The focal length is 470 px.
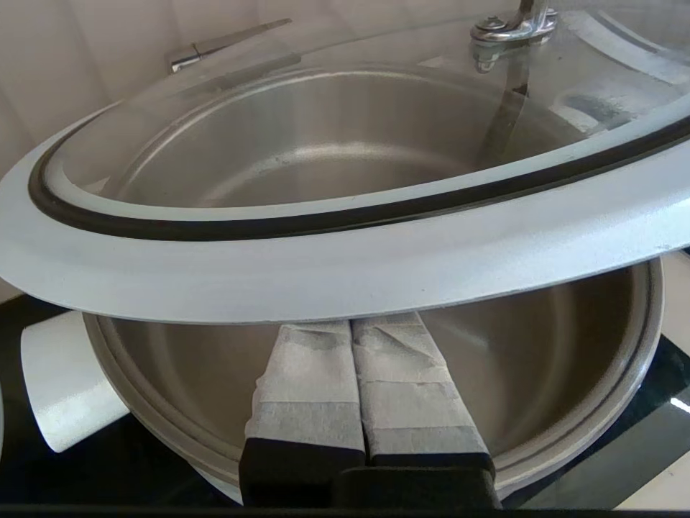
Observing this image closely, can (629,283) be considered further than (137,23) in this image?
No

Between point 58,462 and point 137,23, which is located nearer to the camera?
point 58,462

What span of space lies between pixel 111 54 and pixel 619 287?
16.38 inches

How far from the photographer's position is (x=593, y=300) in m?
0.281

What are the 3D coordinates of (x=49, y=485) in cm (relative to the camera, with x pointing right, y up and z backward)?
(-18.9, -14.5, -27.6)

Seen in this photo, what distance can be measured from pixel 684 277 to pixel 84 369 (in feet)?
1.472

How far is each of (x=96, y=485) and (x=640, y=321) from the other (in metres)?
0.321

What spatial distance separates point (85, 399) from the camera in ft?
0.725

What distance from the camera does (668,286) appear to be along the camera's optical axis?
39.7 centimetres

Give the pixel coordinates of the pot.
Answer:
(559, 375)

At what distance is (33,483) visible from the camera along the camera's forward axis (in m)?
0.276

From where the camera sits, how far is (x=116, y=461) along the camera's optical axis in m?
0.288

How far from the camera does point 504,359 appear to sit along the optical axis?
0.320 m

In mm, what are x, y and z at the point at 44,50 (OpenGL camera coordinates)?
(-245, 170, -358)

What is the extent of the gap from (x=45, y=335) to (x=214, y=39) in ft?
0.988

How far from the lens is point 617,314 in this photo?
251 mm

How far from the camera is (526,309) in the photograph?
1.083 feet
